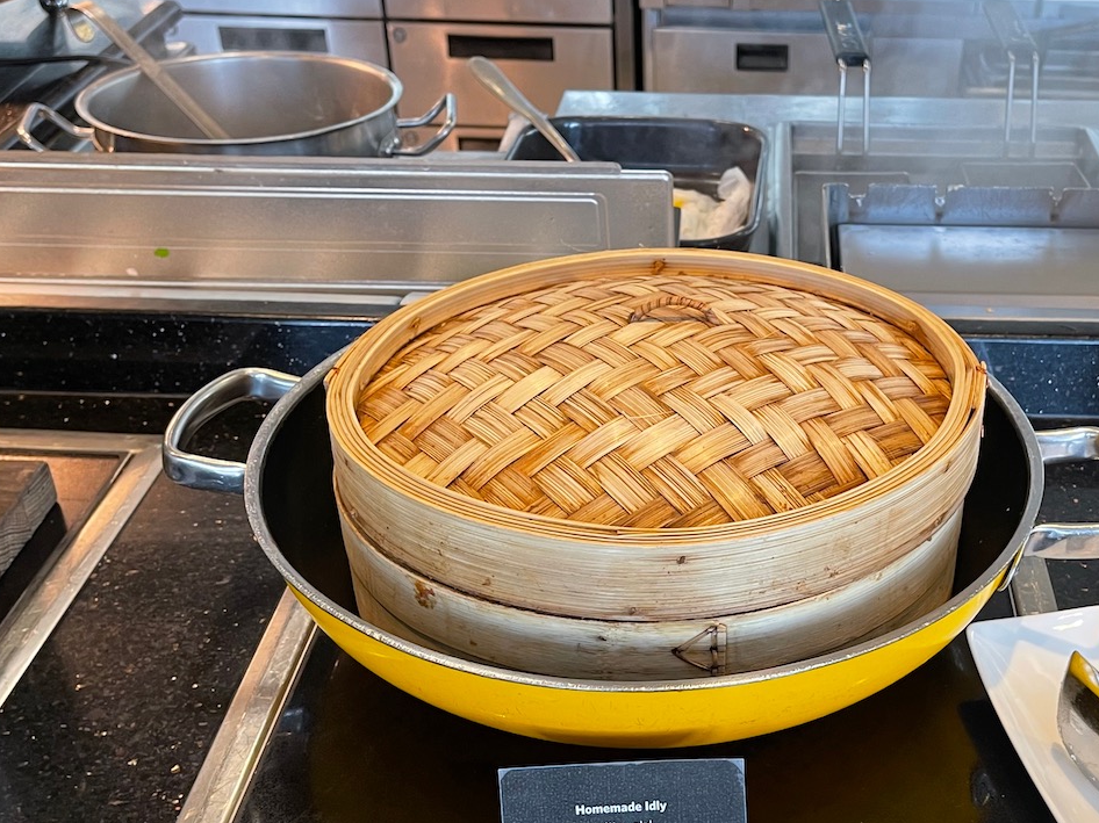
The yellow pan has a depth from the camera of 734 mm.
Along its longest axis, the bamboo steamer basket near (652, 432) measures 274 mm.
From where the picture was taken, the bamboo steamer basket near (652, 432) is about 749 mm away.
